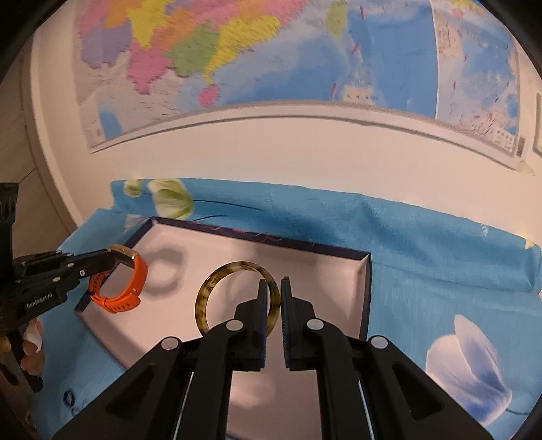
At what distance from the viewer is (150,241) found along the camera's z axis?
27.1cm

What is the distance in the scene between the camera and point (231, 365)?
6.2 cm

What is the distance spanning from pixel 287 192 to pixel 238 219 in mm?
83

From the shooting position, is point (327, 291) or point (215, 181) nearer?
point (327, 291)

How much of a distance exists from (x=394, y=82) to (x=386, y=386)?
0.784 feet

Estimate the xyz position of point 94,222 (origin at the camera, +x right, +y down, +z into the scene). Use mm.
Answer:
(-409, -26, 348)

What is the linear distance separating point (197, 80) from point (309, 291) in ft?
0.97

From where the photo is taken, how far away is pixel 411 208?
0.21m

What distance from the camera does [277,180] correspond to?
0.27 metres

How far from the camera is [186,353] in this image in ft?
0.21

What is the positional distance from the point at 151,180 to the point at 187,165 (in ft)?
0.36

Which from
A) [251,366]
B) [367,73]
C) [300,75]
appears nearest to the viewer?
[251,366]

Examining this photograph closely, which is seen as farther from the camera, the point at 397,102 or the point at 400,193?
the point at 400,193

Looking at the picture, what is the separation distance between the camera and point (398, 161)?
0.20 metres

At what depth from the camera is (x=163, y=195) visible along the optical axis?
13.75 inches

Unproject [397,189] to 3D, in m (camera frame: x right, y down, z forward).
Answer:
(0.151, -0.054, 0.215)

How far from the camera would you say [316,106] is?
0.632ft

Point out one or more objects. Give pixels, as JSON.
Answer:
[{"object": "bangle", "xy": [204, 297]}]
